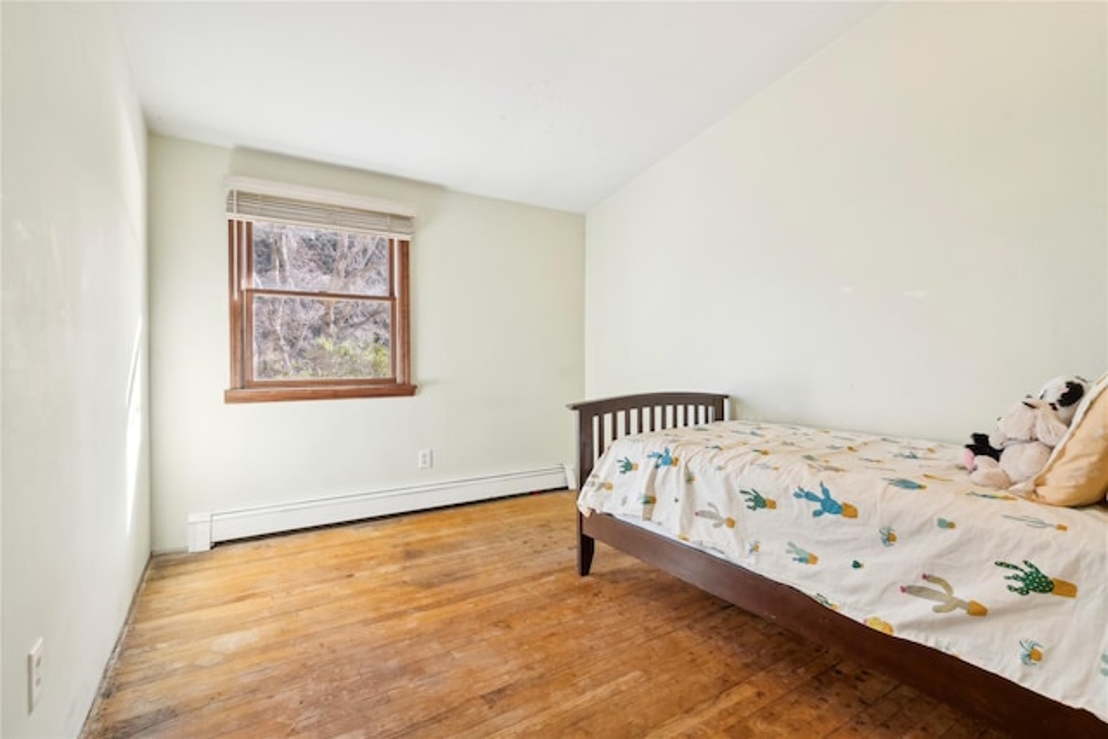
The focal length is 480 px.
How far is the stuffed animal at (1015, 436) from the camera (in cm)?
114.4
